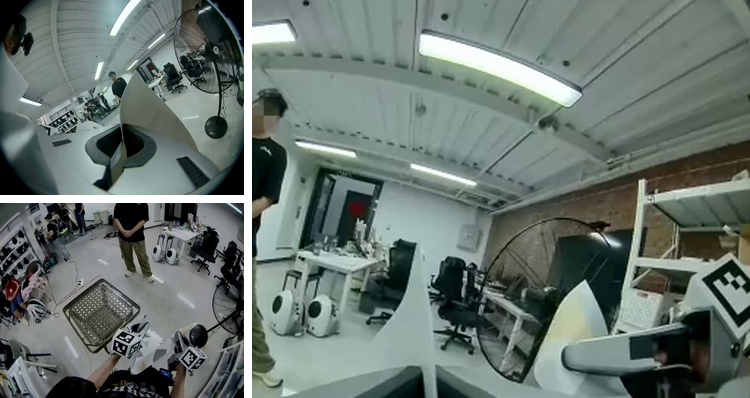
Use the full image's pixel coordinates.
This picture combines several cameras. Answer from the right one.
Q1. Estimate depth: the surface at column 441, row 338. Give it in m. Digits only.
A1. 2.44

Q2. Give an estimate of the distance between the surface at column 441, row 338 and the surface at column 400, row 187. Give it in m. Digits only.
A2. 3.20

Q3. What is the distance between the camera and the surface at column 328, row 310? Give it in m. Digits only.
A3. 1.43

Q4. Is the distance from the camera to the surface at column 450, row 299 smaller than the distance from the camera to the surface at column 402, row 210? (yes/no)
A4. yes

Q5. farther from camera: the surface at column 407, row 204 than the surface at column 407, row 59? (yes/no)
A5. yes

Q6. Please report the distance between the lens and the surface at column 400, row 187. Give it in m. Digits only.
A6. 4.41

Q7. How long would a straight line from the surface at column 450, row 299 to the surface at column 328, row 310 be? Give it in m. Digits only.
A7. 1.52

